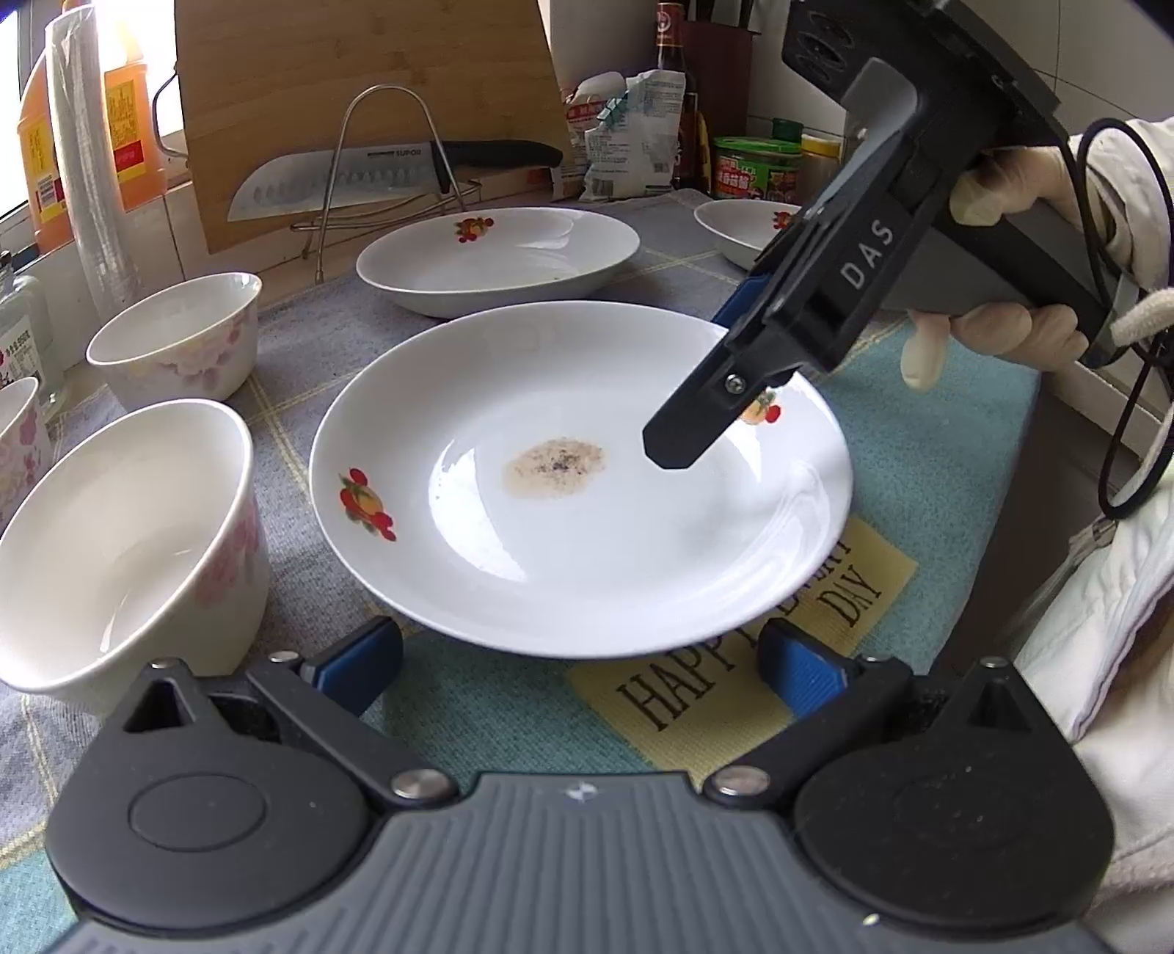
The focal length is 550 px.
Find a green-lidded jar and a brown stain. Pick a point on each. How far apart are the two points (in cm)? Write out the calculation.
Green-lidded jar: pixel (752, 166), depth: about 49.9 cm
Brown stain: pixel (556, 468), depth: about 20.5 cm
Offset in the image plane: about 39.8 cm
Depth offset = 49.9 - 20.5 = 29.4 cm
Total distance = sqrt(offset in the image plane^2 + depth offset^2) = sqrt(39.8^2 + 29.4^2) = 49.5 cm
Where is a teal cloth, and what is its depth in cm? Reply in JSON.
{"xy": [931, 459], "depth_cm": 22.1}
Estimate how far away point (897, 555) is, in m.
0.179
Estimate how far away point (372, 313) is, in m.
0.320
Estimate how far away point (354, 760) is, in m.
0.067
